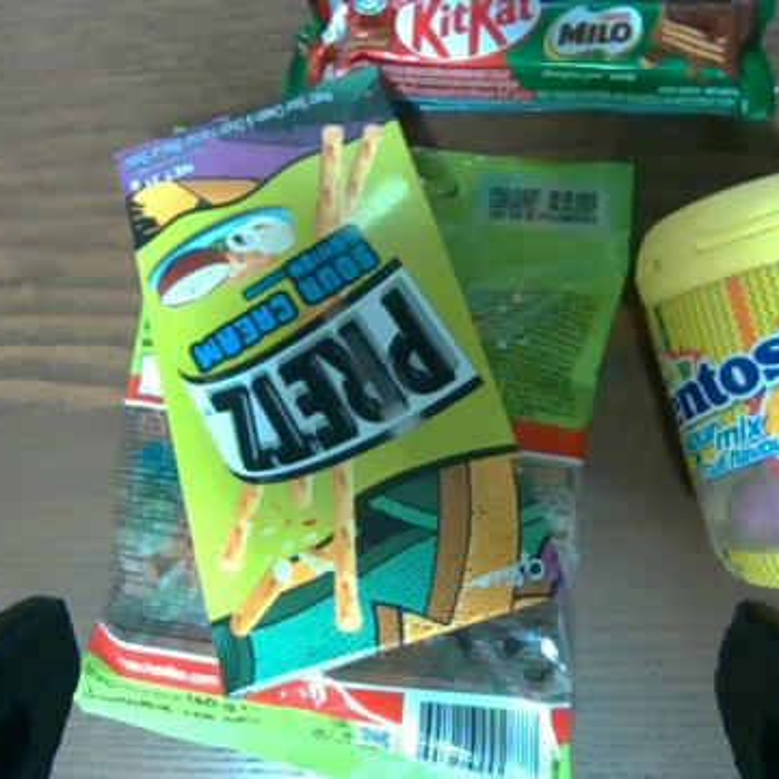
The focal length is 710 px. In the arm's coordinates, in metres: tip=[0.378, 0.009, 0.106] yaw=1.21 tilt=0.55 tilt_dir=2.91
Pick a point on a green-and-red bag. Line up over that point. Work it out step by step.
Green-and-red bag: pixel (345, 704)
Spot straight below the gripper: (408, 567)
Error right in the picture ≈ -0.018 m
Error up in the picture ≈ -0.040 m
Picture right, in the arm's axes = (cos(yaw), sin(yaw)) = (cos(1.21), sin(1.21)) = (0.353, 0.936)
Picture up, in the arm's axes = (-sin(yaw), cos(yaw)) = (-0.936, 0.353)
Move = error right × picture right + error up × picture up = -0.018 × (0.353, 0.936) + (-0.040) × (-0.936, 0.353) = (0.031, -0.031) m
New position = tip + move = (0.378, 0.009) + (0.031, -0.031) = (0.409, -0.022) m
Distance to move = √(0.031² + (-0.031)²) = 0.044 m
Lined up to begin with (within 0.02 m)? 0.044 ≥ 0.02, so no
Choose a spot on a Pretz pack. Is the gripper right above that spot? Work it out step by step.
Pretz pack: pixel (310, 368)
Spot straight below the gripper: (408, 567)
Error right in the picture ≈ -0.025 m
Error up in the picture ≈ 0.046 m
Picture right, in the arm's axes = (cos(yaw), sin(yaw)) = (cos(1.21), sin(1.21)) = (0.353, 0.936)
Picture up, in the arm's axes = (-sin(yaw), cos(yaw)) = (-0.936, 0.353)
Move = error right × picture right + error up × picture up = -0.025 × (0.353, 0.936) + 0.046 × (-0.936, 0.353) = (-0.052, -0.007) m
New position = tip + move = (0.378, 0.009) + (-0.052, -0.007) = (0.326, 0.002) m
Distance to move = √((-0.052)² + (-0.007)²) = 0.052 m
Lined up (within 0.02 m)? 0.052 ≥ 0.02, so no
